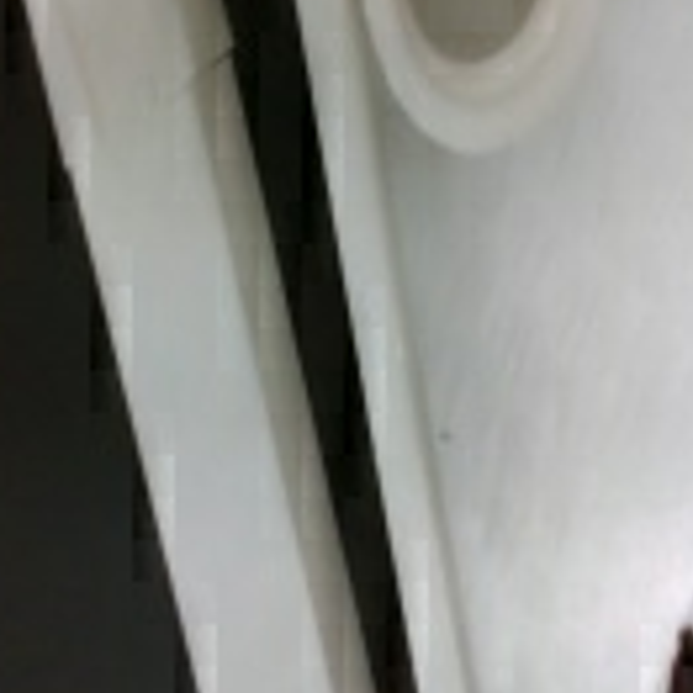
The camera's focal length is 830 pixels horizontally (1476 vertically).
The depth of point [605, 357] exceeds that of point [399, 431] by 2.1 centimeters.
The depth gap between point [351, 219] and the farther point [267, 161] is 2.5 centimeters.
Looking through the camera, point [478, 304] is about 14.5 centimeters away.
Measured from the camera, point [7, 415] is 15.7 centimeters away.
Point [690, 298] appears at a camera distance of 14.3 centimeters.
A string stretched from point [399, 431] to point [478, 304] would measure 2.8 centimeters.
